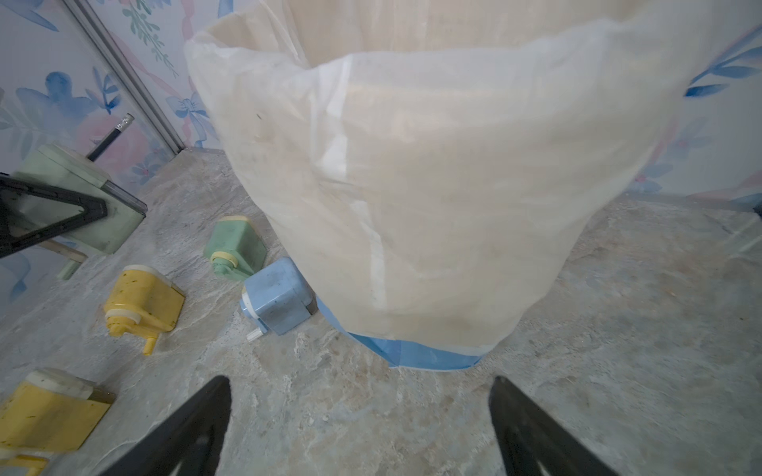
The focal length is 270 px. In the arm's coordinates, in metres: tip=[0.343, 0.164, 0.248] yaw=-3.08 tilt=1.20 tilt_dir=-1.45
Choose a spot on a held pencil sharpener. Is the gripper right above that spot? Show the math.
Held pencil sharpener: at (78, 180)
Going straight down, the gripper lands at: (397, 458)
Offset right in the image ≈ -0.261 m
Offset up in the image ≈ 0.166 m
Image right, in the arm's axes = (cos(yaw), sin(yaw)) = (cos(-3.08), sin(-3.08)) = (-0.998, -0.062)
Image up, in the arm's axes = (-sin(yaw), cos(yaw)) = (0.062, -0.998)
Move = offset right · image right + offset up · image up = -0.261 · (-0.998, -0.062) + 0.166 · (0.062, -0.998) = (0.271, -0.149) m
Goal = tip + move = (0.343, 0.164) + (0.271, -0.149) = (0.614, 0.015) m
Distance to move = √(0.271² + (-0.149)²) = 0.309 m
Lined up (within 0.02 m)? 0.309 ≥ 0.02, so no
